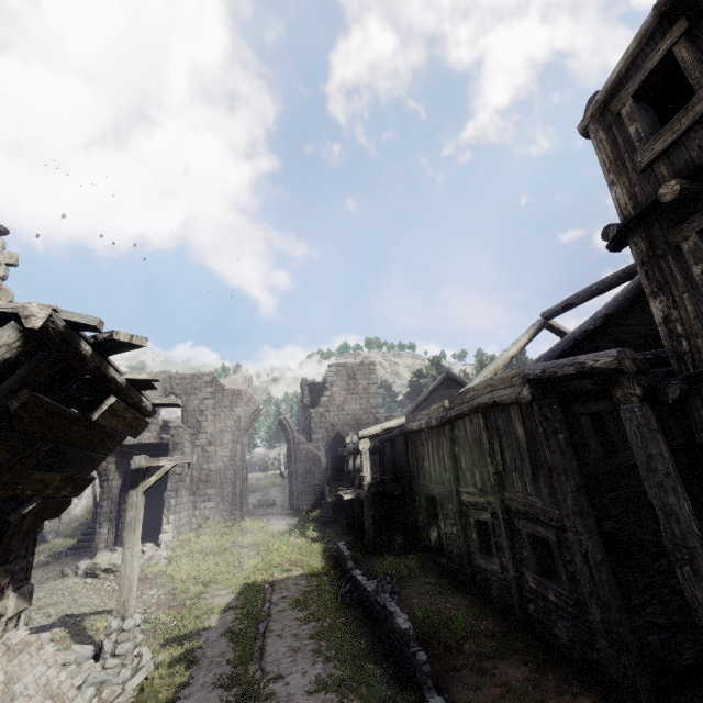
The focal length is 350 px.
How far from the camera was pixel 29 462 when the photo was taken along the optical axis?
5109mm

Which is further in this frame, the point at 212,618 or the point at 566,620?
the point at 212,618

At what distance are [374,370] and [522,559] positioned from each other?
22.2 metres

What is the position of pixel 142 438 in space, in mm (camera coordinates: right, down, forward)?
(-11757, 4907, 19750)

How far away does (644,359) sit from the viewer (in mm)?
5941

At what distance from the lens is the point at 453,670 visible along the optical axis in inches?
275

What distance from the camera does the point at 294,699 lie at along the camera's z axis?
21.2 ft

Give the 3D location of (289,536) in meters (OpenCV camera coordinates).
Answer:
(-3.08, 9.17, 17.42)

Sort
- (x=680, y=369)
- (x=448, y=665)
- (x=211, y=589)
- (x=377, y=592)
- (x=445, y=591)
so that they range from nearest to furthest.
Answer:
(x=680, y=369), (x=448, y=665), (x=377, y=592), (x=445, y=591), (x=211, y=589)

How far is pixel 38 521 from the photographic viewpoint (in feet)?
21.7

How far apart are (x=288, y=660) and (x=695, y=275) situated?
34.5 ft

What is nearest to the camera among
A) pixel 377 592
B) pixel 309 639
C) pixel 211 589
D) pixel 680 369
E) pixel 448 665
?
pixel 680 369

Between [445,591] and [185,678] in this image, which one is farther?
[445,591]

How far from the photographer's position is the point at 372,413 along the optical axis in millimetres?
28906

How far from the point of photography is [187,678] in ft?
23.7

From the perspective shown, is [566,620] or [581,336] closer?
[566,620]

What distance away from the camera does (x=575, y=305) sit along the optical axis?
1266 centimetres

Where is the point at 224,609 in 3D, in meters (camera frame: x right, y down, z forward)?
(-3.82, 7.75, 10.57)

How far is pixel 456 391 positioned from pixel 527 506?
49.1ft

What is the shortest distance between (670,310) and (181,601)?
15402 millimetres

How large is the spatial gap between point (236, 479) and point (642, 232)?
2566 cm

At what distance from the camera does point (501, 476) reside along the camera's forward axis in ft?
30.3

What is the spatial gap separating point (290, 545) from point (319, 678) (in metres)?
10.4
